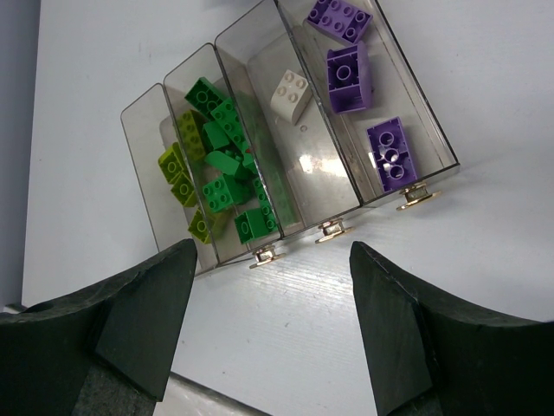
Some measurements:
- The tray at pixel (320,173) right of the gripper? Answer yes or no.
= yes
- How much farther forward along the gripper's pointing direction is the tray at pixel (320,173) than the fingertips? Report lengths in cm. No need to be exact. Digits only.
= 18
